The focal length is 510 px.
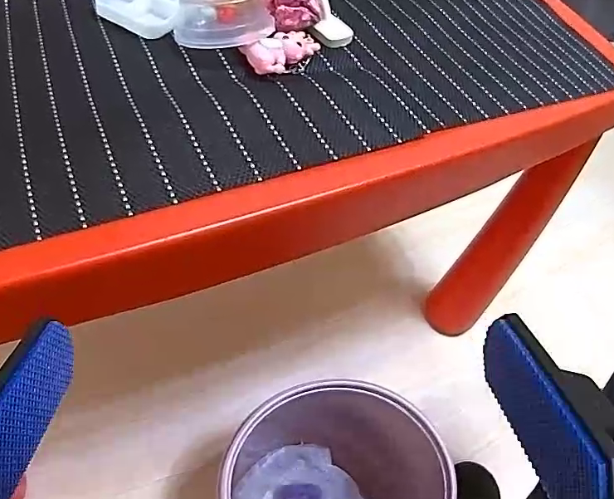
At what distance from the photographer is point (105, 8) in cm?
27.1

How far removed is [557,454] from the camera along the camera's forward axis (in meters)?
0.080

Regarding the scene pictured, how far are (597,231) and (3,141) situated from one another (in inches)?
41.89

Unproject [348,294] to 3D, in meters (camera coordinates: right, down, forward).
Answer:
(0.061, 0.067, 0.761)

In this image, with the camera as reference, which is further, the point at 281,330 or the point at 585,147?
the point at 281,330

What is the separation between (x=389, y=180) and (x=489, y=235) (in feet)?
1.352

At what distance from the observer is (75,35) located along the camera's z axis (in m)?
0.266

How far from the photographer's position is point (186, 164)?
22.4 centimetres

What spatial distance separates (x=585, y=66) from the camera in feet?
1.227

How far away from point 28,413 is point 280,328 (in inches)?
24.67

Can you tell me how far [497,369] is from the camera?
108 mm

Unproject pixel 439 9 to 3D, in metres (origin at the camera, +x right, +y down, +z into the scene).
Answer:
(0.110, -0.191, 0.371)

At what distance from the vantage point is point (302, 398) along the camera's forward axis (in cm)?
46.4

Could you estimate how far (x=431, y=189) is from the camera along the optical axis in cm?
27.7

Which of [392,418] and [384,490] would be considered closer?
[392,418]

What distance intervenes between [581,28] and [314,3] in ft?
1.040

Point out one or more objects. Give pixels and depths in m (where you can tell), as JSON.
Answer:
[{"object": "red table", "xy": [108, 237], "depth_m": 0.195}, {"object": "pink toy", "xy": [278, 52], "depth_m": 0.268}, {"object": "white tray", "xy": [141, 4], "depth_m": 0.278}, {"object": "purple bin", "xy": [338, 490], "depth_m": 0.564}, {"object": "clear bowl", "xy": [224, 17]}]

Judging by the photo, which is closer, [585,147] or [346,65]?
[346,65]
